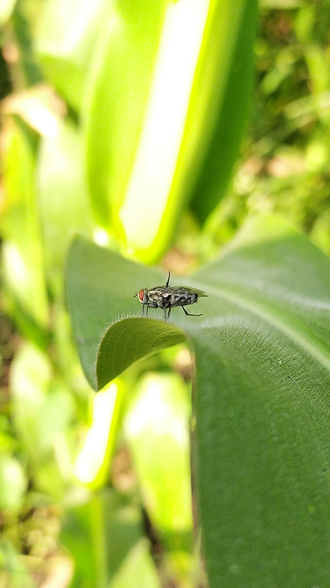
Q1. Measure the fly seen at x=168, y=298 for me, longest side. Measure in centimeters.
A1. 1.1 cm

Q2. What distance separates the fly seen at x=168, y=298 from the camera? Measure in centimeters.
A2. 7.8 cm

